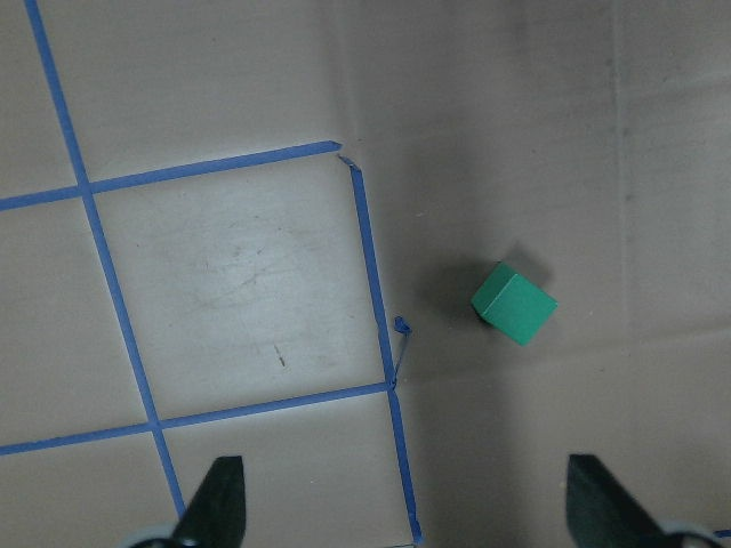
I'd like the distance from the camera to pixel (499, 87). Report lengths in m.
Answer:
The depth is 0.461 m.
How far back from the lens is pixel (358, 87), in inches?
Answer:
Roughly 18.0 in from the viewpoint.
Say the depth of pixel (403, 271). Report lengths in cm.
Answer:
It's about 49.9 cm away.
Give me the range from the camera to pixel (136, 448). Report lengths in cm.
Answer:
I'd estimate 53.4 cm.
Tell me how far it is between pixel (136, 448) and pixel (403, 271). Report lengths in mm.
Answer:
Best guess: 323 mm.
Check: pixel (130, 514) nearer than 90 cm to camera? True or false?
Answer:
true
